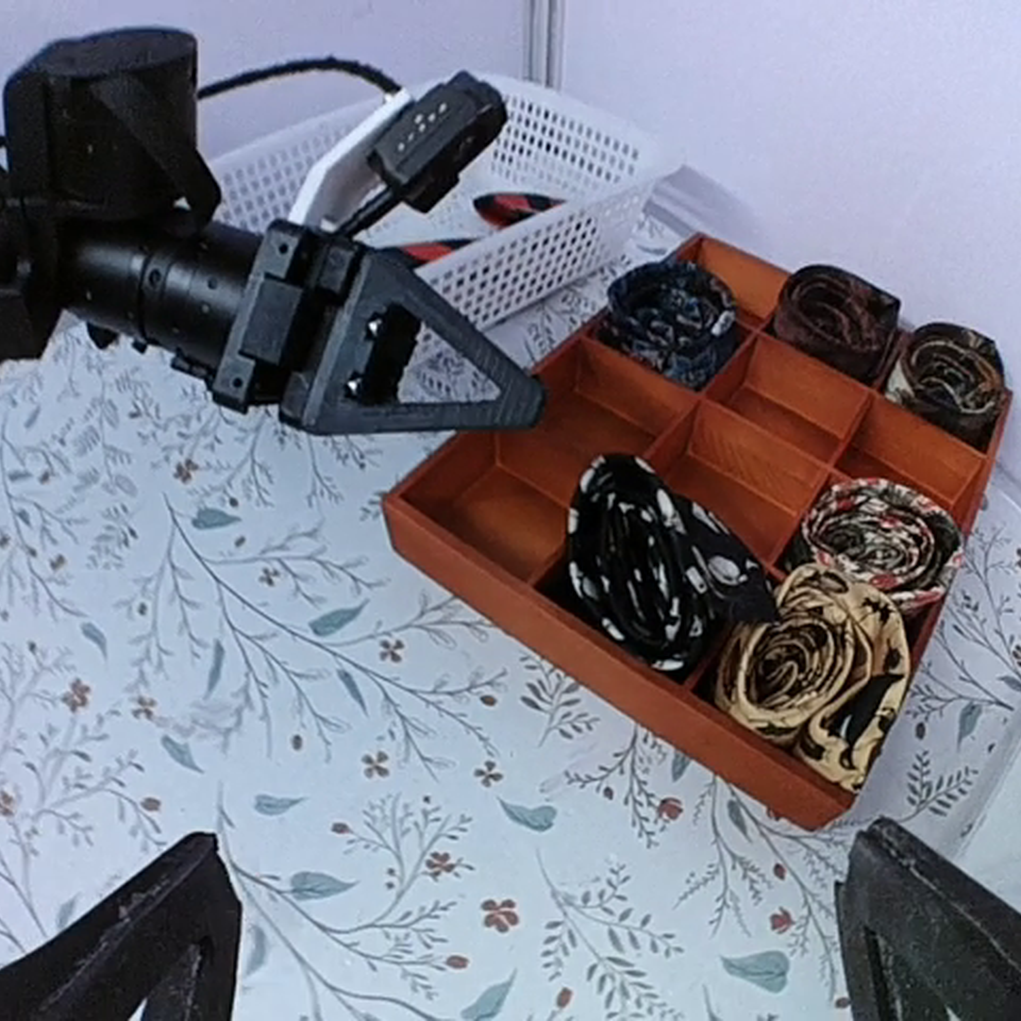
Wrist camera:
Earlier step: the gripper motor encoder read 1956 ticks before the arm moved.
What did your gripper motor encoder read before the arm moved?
The gripper motor encoder read 1956 ticks.
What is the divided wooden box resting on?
A floral-patterned surface
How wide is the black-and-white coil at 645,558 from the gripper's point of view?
9 cm
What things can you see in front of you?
I can see a divided wooden box holding rolled patterned fabrics, a white perforated basket, a black robot arm with a gripper, and a floral-patterned table covering.
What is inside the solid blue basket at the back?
The basket is white and perforated, not solid blue; it holds red-and-black items.
